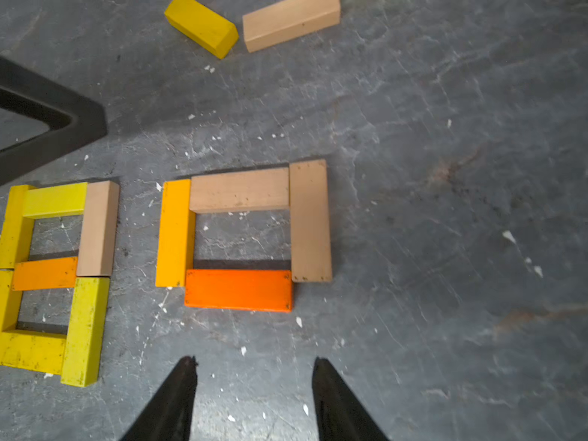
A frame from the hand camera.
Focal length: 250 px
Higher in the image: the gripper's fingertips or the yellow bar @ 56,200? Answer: In the image, the yellow bar @ 56,200 appears higher than the gripper's fingertips.
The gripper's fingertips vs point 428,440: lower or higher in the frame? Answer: The gripper's fingertips are higher in the frame.
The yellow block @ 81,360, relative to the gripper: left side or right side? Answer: Left.
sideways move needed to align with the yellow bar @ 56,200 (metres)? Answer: 0.220 m to the left or so.
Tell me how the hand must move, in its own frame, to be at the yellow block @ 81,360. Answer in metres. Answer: Move 0.160 m to the left, 0.116 m down and 0.089 m forward.
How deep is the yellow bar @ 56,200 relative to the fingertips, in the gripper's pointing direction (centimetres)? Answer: 19.2 cm forward.
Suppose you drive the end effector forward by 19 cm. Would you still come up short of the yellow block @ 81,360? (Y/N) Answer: N.
